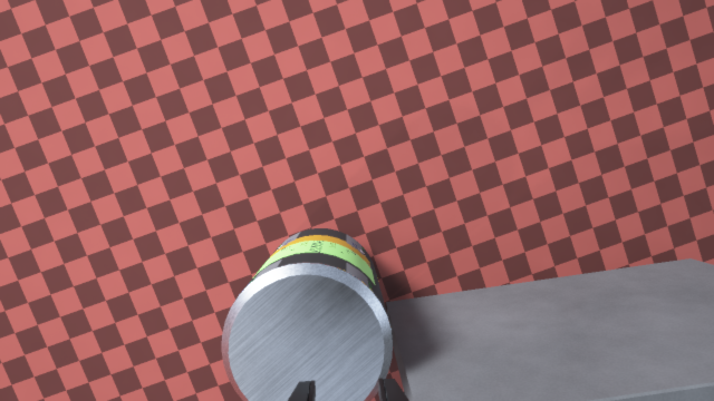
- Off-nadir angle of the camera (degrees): 5
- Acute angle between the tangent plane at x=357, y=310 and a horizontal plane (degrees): 0
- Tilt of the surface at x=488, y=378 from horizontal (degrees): 90
